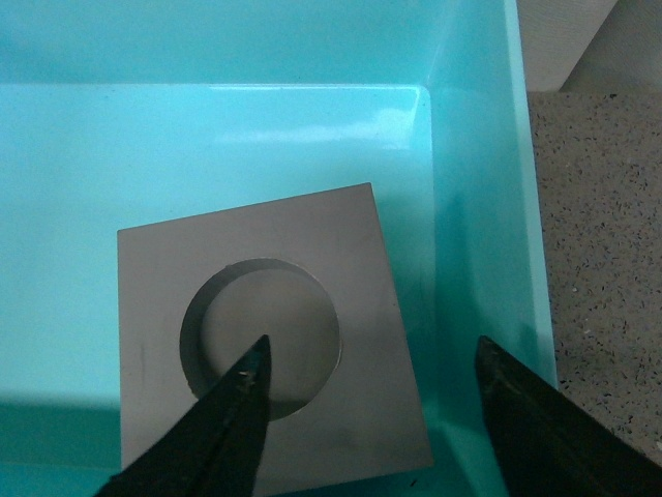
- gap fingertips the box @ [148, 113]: 21.9 centimetres
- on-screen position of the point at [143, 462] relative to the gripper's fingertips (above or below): below
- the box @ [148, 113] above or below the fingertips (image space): above
